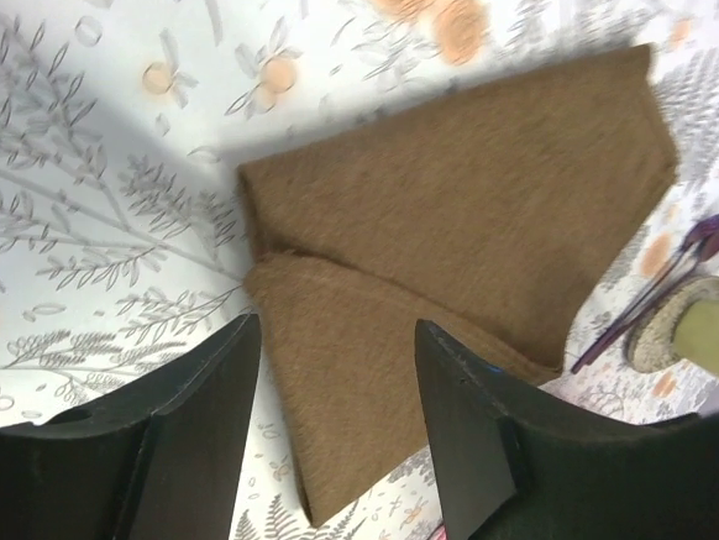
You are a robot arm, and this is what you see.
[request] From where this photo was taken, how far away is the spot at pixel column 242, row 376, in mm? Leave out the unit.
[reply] 125
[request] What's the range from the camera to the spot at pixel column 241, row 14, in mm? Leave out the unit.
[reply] 157
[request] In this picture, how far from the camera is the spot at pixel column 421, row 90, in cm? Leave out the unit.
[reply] 21.2
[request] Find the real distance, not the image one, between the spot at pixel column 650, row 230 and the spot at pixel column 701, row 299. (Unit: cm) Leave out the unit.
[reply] 17.4
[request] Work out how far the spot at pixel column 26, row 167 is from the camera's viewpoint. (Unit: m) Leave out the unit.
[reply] 0.141
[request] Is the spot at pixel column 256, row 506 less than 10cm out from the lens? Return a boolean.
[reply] False
